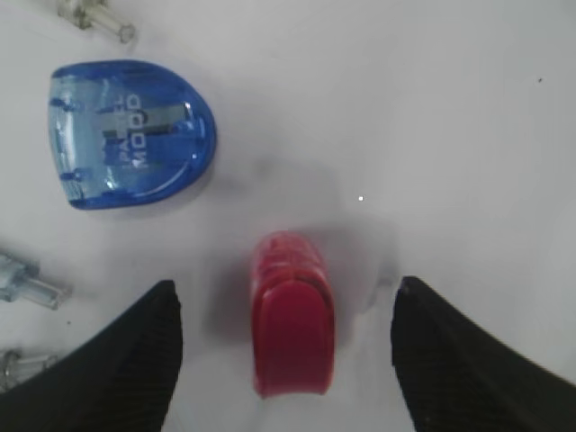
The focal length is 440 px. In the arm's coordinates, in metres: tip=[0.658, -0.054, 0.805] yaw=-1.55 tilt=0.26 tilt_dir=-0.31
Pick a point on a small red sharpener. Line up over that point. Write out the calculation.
Small red sharpener: at (290, 325)
Spot straight below the gripper: (285, 291)
Error right in the image ≈ -0.002 m
Error up in the image ≈ 0.001 m
Image right, in the arm's axes = (cos(yaw), sin(yaw)) = (cos(-1.55), sin(-1.55)) = (0.021, -1.000)
Image up, in the arm's axes = (-sin(yaw), cos(yaw)) = (1.000, 0.021)
Move = error right · image right + error up · image up = -0.002 · (0.021, -1.000) + 0.001 · (1.000, 0.021) = (0.001, 0.002) m
New position = tip + move = (0.658, -0.054) + (0.001, 0.002) = (0.659, -0.052) m
Distance to move = √(0.001² + 0.002²) = 0.002 m
Lined up already (within 0.02 m)? 0.002 < 0.02, so yes
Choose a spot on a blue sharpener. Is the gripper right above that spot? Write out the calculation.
Blue sharpener: at (130, 135)
Spot straight below the gripper: (285, 291)
Error right in the image ≈ -0.039 m
Error up in the image ≈ 0.042 m
Image right, in the arm's axes = (cos(yaw), sin(yaw)) = (cos(-1.55), sin(-1.55)) = (0.021, -1.000)
Image up, in the arm's axes = (-sin(yaw), cos(yaw)) = (1.000, 0.021)
Move = error right · image right + error up · image up = -0.039 · (0.021, -1.000) + 0.042 · (1.000, 0.021) = (0.041, 0.040) m
New position = tip + move = (0.658, -0.054) + (0.041, 0.040) = (0.699, -0.014) m
Distance to move = √(0.041² + 0.040²) = 0.057 m
Lined up (within 0.02 m)? 0.057 ≥ 0.02, so no
